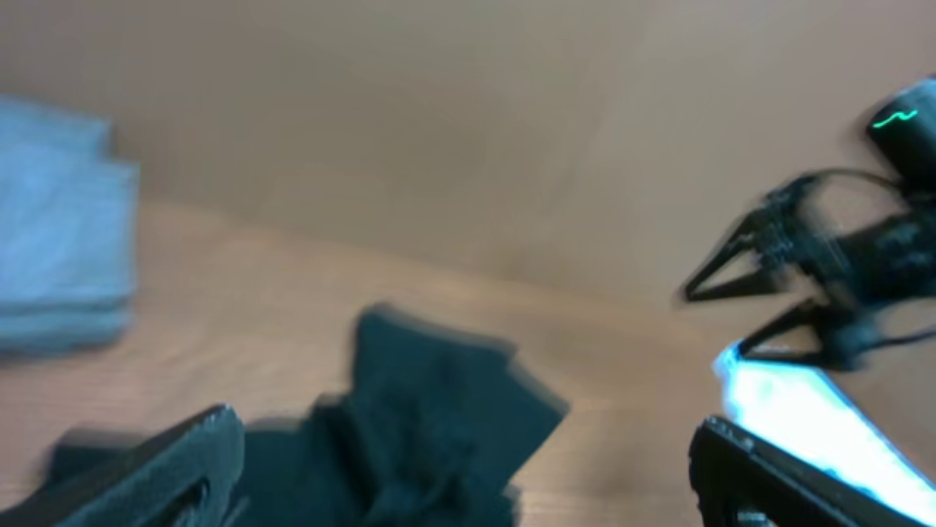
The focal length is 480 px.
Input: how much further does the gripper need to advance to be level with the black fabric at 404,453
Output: 163 millimetres.
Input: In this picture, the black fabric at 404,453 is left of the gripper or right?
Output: Left.
